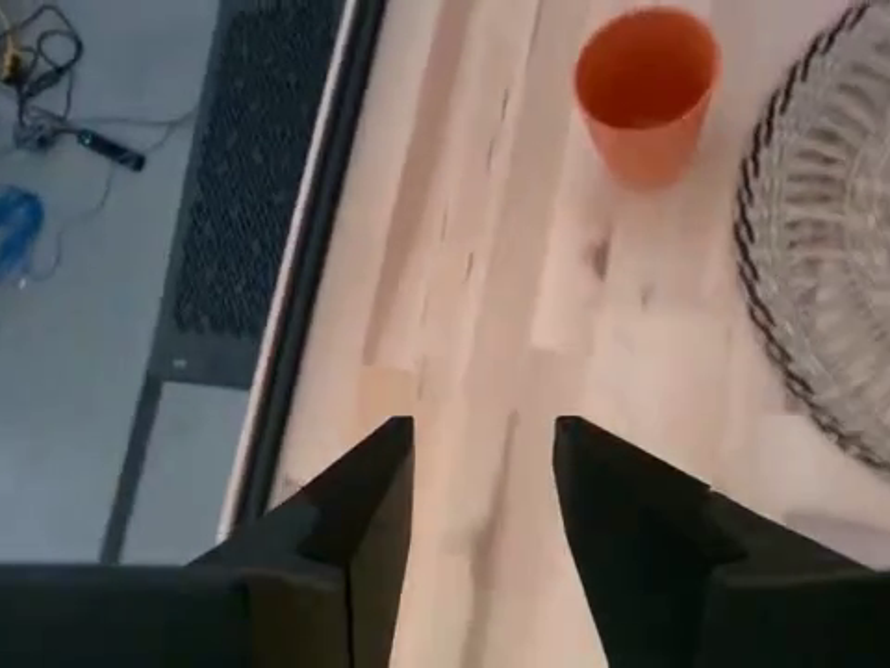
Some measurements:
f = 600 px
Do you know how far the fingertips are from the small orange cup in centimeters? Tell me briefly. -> The small orange cup is 35.2 centimetres away.
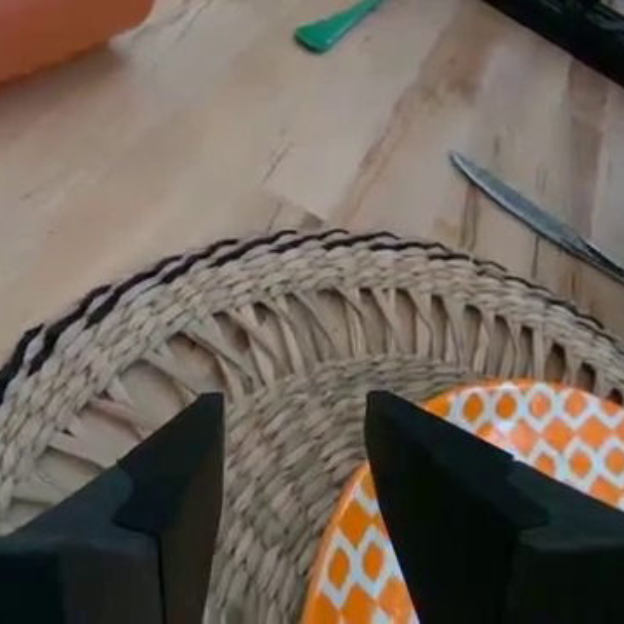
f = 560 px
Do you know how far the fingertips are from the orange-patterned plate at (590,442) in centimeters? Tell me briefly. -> The orange-patterned plate is 16.5 centimetres away.
